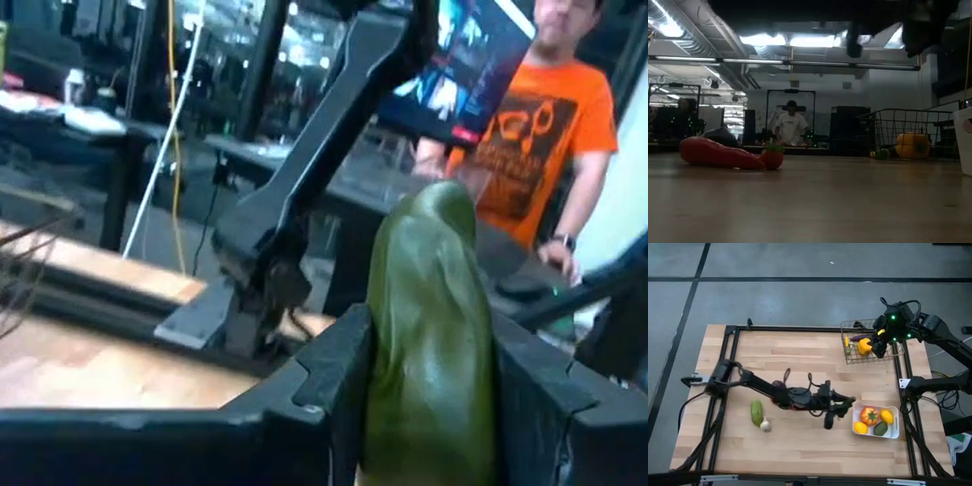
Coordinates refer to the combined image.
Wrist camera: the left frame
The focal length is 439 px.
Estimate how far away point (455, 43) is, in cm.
98.2
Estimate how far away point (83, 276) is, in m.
0.482
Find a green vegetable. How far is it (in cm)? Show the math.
Pixel: (430, 336)
Opposite edges: (373, 323), (491, 323)
Span in pixels = 491 - 373 = 118 px
Physical span ~ 2.5 cm
Depth = focal length * physical span / span in pixels = 439 * 2.5 / 118 = 9.3 cm
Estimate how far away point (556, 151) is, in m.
1.281
